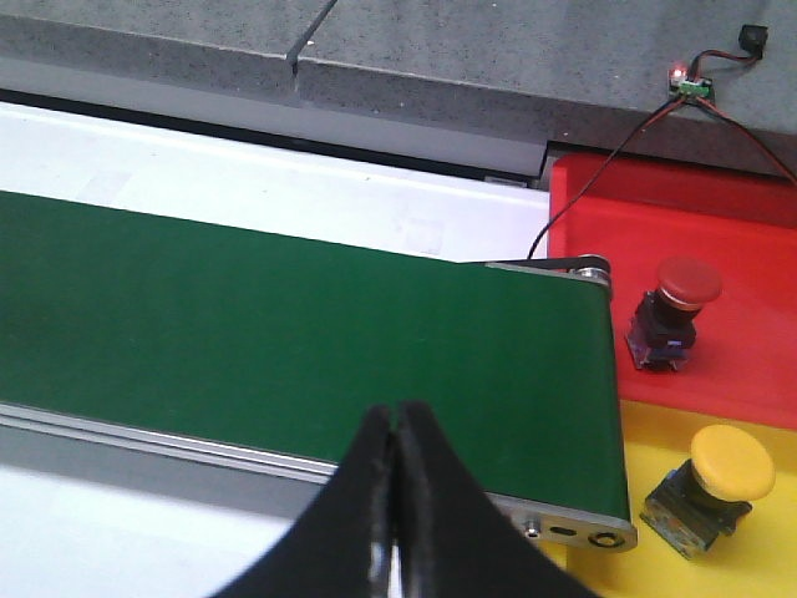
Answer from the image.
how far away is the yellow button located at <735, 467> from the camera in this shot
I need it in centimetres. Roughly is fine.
29 cm
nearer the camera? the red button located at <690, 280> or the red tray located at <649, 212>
the red button
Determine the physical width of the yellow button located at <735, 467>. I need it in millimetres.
37 mm
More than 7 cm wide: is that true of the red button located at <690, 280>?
nope
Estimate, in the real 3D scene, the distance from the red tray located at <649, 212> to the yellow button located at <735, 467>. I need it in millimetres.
293 mm
